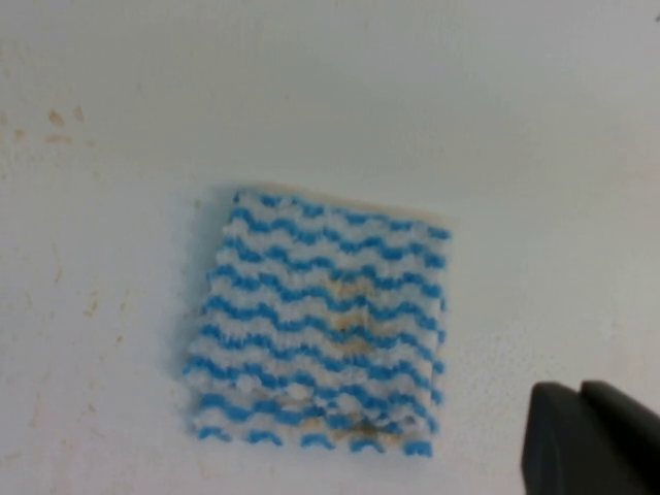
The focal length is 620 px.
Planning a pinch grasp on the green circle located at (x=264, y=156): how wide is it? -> no green circle visible
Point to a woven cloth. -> (x=321, y=325)
